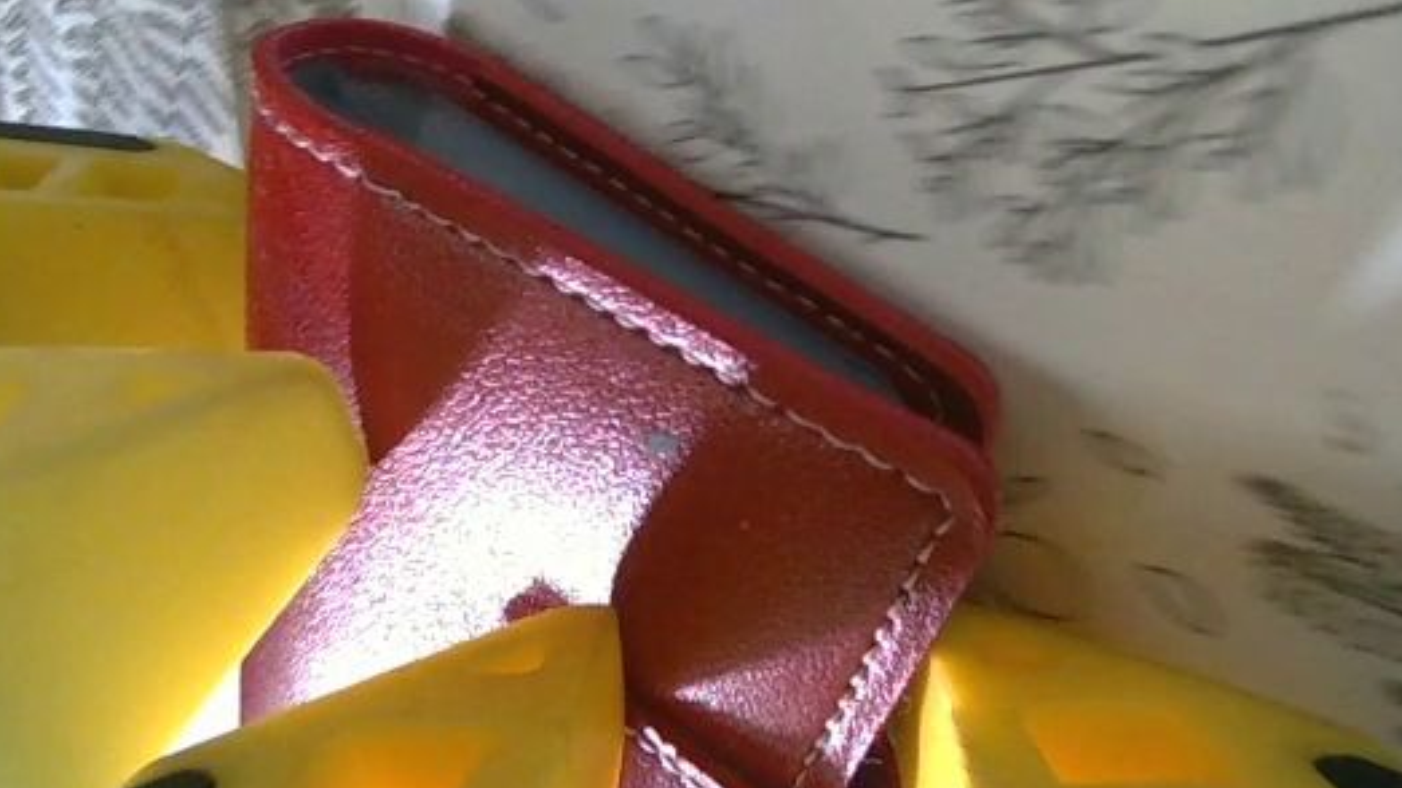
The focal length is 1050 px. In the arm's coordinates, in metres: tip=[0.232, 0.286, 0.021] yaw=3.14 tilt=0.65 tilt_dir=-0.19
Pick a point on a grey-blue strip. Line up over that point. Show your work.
Grey-blue strip: at (607, 215)
Spot straight below the gripper: (758, 652)
Error right in the image ≈ -0.018 m
Error up in the image ≈ 0.037 m
Image right, in the arm's axes = (cos(yaw), sin(yaw)) = (cos(3.14), sin(3.14)) = (-1.000, 0.002)
Image up, in the arm's axes = (-sin(yaw), cos(yaw)) = (-0.002, -1.000)
Move = error right × image right + error up × image up = -0.018 × (-1.000, 0.002) + 0.037 × (-0.002, -1.000) = (0.018, -0.037) m
Target = tip + move = (0.232, 0.286) + (0.018, -0.037) = (0.250, 0.249) m
Distance to move = √(0.018² + (-0.037)²) = 0.041 m
Lined up already (within 0.02 m)? 0.041 ≥ 0.02, so no
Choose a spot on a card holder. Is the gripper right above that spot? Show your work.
Card holder: at (577, 416)
Spot straight below the gripper: (758, 652)
Error right in the image ≈ -0.010 m
Error up in the image ≈ 0.025 m
Image right, in the arm's axes = (cos(yaw), sin(yaw)) = (cos(3.14), sin(3.14)) = (-1.000, 0.002)
Image up, in the arm's axes = (-sin(yaw), cos(yaw)) = (-0.002, -1.000)
Move = error right × image right + error up × image up = -0.010 × (-1.000, 0.002) + 0.025 × (-0.002, -1.000) = (0.010, -0.025) m
Target = tip + move = (0.232, 0.286) + (0.010, -0.025) = (0.242, 0.261) m
Distance to move = √(0.010² + (-0.025)²) = 0.027 m
Lined up (within 0.02 m)? 0.027 ≥ 0.02, so no
